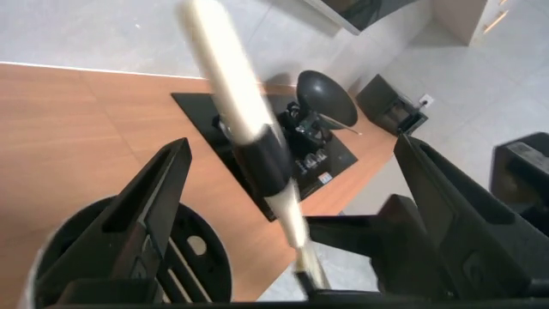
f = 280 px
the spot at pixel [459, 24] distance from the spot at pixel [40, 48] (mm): 1630
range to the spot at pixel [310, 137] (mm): 902
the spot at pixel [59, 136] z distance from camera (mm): 434
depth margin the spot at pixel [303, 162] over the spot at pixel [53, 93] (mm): 362
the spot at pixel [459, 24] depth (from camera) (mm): 1326
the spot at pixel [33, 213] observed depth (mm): 342
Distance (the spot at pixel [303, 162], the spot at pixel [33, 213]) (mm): 638
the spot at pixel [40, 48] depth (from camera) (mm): 516
